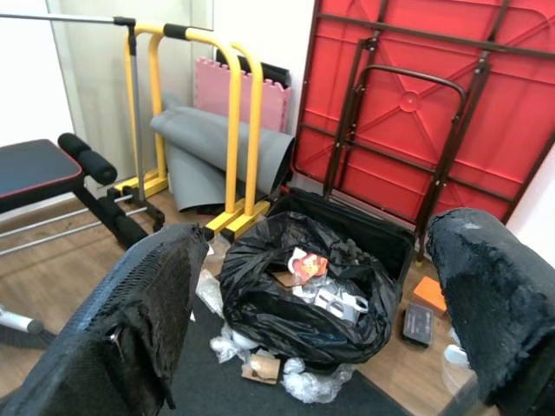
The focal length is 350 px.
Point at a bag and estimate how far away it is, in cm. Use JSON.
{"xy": [261, 309], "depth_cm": 104.3}
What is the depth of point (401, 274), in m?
1.029
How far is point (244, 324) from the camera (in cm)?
103.5
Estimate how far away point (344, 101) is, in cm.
130.2
